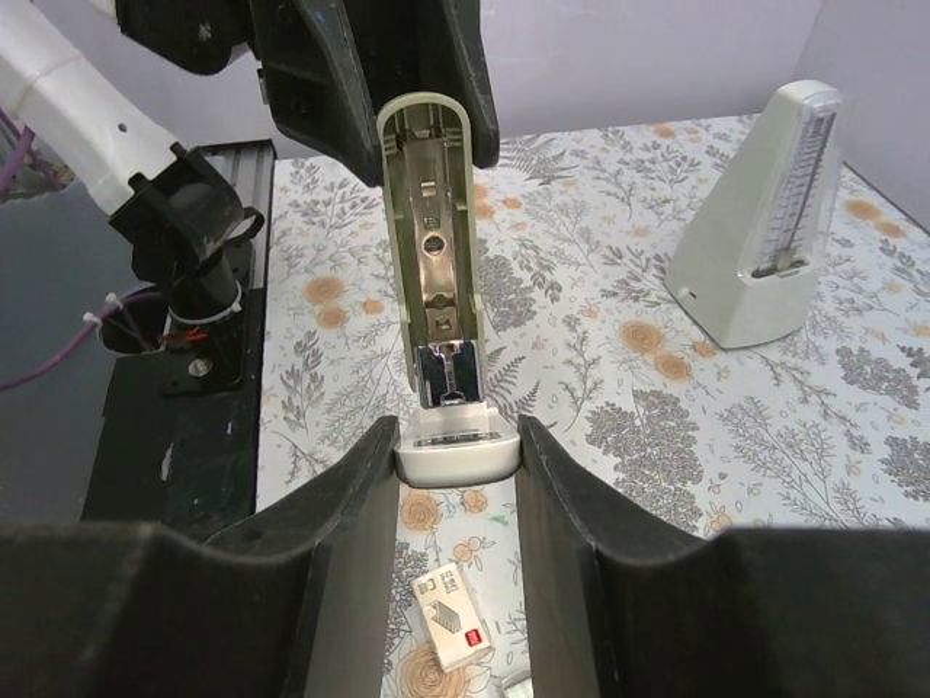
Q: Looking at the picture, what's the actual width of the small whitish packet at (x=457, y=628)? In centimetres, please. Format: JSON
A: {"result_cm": 3.0}
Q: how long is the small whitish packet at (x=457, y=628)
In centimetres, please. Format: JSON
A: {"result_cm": 5.6}
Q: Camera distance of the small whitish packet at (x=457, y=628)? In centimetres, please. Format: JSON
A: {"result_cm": 33.5}
